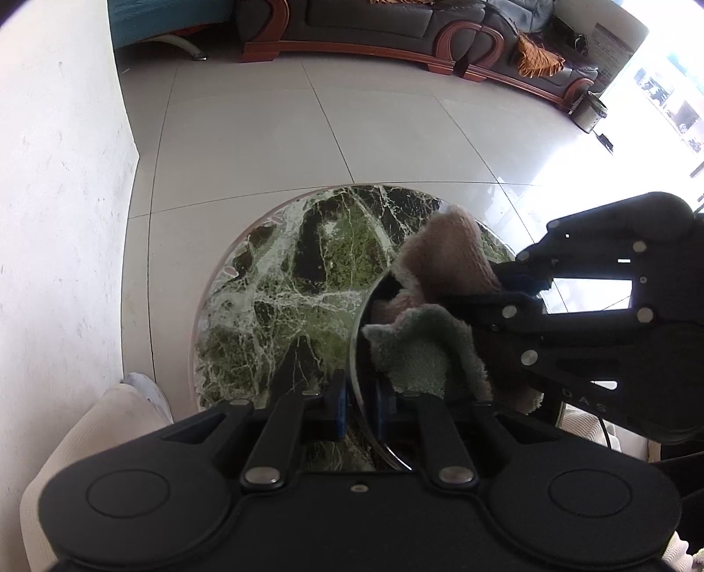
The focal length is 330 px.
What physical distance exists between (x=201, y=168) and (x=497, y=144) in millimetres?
1283

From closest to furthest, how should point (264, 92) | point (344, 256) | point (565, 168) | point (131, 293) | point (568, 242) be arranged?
1. point (568, 242)
2. point (344, 256)
3. point (131, 293)
4. point (264, 92)
5. point (565, 168)

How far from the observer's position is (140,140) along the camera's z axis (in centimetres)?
87.6

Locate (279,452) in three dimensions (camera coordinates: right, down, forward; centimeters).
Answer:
(-1.9, 3.6, 7.0)

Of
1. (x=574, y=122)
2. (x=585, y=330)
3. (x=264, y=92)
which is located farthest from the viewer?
(x=574, y=122)

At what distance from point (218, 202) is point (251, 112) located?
0.471 metres

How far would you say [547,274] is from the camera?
146 millimetres

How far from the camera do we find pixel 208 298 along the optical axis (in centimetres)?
20.3

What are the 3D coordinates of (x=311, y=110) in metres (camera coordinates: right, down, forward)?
(-0.187, -0.747, 1.112)

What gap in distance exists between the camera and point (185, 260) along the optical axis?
0.750 meters

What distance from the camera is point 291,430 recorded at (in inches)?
3.20

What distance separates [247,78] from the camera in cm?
113.9

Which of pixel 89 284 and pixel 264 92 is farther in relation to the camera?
pixel 264 92

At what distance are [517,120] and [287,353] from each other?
6.525 ft

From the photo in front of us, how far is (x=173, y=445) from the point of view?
6.6cm

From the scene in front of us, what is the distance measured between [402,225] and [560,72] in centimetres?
244.3

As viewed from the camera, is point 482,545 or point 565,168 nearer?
point 482,545

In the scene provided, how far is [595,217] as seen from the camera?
0.449 feet

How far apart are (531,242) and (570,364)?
1159 millimetres

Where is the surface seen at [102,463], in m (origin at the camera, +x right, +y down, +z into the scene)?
(-0.059, 0.037, 0.051)

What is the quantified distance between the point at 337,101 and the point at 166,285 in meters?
0.997

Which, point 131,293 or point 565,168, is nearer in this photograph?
point 131,293

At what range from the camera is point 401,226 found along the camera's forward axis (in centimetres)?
26.8
